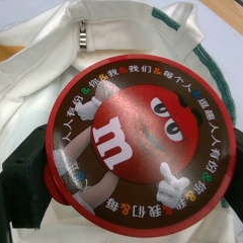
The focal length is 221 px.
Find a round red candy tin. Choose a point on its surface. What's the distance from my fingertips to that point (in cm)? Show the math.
Where the fingertips would meet: at (132, 134), depth ≈ 11.2 cm
Round red candy tin: at (139, 145), depth ≈ 7.2 cm
Forward = object depth - fingertip depth = 7.2 - 11.2 = -4.0 cm
Right of the fingertips ≈ -0.1 cm
Down from the fingertips ≈ 0.1 cm
Total distance = √(forward² + right² + down²) = √((-4.0)² + (-0.1)² + 0.1²) = 4.0 cm
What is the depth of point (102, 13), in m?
0.232
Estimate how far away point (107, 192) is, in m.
0.068
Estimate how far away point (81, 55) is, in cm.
26.3
